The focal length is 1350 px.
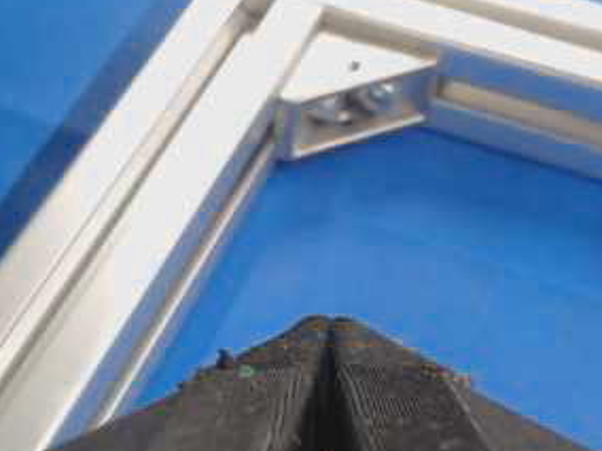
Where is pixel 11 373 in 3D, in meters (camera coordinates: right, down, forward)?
(-0.047, 0.024, 0.220)

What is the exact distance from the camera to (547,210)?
0.955ft

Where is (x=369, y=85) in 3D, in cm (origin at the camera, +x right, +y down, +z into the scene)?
(1.4, -2.9, 28.4)

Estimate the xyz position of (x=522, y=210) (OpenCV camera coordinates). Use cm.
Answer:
(4.8, -0.3, 29.1)

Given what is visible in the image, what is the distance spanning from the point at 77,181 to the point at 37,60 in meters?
0.08

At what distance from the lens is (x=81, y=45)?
1.047ft

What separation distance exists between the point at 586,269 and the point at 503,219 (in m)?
0.02

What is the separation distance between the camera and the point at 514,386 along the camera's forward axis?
25.8 cm

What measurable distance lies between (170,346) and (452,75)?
3.42 inches

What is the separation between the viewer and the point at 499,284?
0.905 ft

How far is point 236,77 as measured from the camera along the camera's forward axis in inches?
10.79

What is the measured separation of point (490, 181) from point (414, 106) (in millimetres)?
23

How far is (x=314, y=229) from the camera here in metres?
0.28

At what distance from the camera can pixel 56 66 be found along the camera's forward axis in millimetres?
313

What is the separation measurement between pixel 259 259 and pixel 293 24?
50mm

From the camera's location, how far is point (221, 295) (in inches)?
10.48

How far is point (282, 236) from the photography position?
0.920ft

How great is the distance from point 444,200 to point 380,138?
0.070 ft
